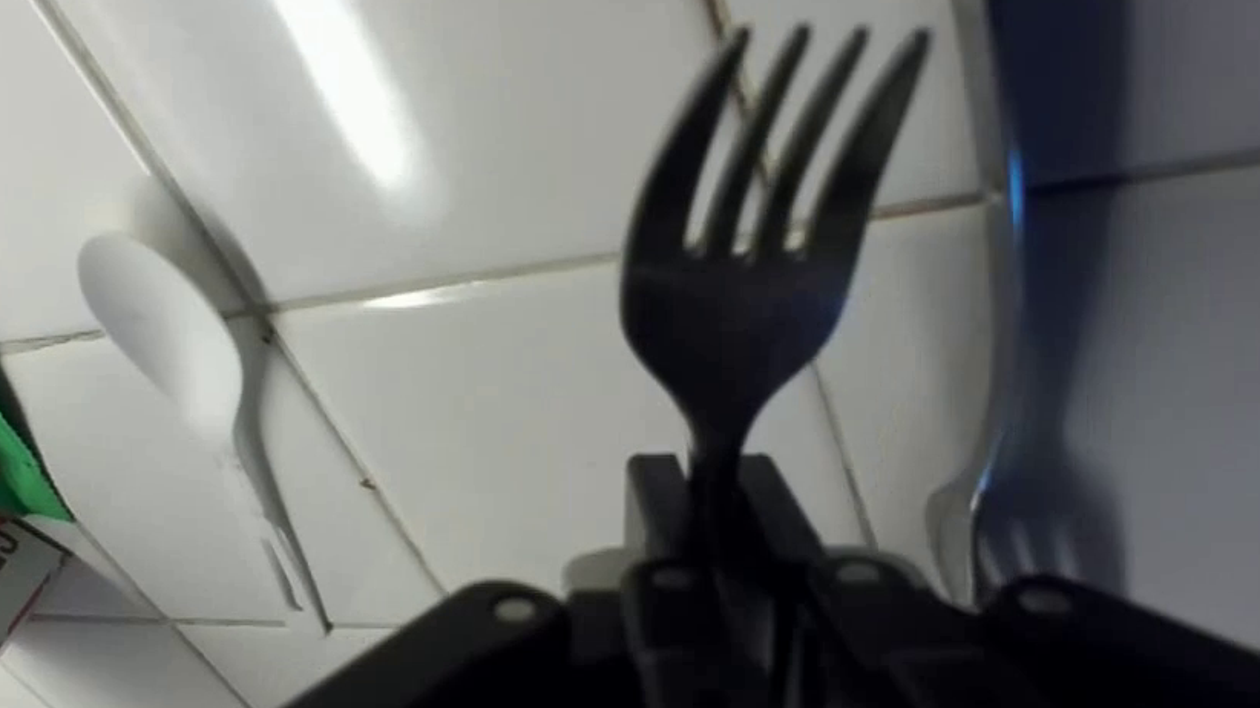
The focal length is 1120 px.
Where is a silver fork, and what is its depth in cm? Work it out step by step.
Position in the image: (733, 308)
Edges: (631, 224), (847, 295)
Span in pixels = √((847 − 631)² + (295 − 224)²) = 227 px
Real span ≈ 2.9 cm
Distance = focal length × real span / span in pixels = 1120 × 2.9 / 227 = 14.3 cm
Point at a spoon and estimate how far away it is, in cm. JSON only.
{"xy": [154, 311], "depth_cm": 23.3}
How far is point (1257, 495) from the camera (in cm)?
18.3
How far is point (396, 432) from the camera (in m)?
0.246
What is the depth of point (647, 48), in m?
0.163
